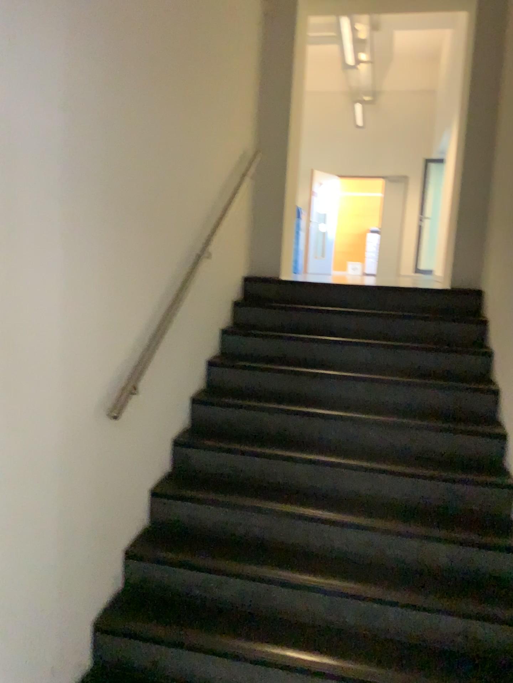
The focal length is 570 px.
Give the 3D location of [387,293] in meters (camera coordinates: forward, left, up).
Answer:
(4.07, -0.94, 0.29)

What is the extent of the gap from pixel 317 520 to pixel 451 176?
107 inches

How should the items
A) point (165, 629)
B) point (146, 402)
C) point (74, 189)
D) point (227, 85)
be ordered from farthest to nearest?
point (227, 85), point (146, 402), point (165, 629), point (74, 189)

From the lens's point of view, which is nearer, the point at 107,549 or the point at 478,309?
the point at 107,549

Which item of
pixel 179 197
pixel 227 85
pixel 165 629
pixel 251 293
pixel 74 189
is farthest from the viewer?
pixel 251 293

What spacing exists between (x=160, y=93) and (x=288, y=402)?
1.73 metres

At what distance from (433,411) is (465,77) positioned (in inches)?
95.8

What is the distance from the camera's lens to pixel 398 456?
2.88 m

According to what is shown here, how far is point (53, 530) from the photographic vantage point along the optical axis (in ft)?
6.04

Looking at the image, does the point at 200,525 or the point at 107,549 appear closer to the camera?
the point at 107,549

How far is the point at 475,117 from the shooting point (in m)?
3.95

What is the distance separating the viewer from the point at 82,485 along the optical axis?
6.64 feet

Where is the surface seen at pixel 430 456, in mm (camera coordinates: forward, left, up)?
(2869, -880, -616)

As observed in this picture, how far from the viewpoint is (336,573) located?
7.89 ft

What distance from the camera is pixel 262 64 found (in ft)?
13.7

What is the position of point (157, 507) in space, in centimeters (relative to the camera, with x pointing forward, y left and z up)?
(269, 46, -82)

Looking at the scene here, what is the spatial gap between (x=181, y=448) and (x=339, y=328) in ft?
4.51

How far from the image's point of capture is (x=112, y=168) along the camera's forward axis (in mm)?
2037

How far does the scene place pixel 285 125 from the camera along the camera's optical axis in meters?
4.44

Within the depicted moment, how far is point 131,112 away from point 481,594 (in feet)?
7.58

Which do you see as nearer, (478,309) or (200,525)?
(200,525)

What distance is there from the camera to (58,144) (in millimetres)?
1692

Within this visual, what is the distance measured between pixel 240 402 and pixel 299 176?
7.60 feet
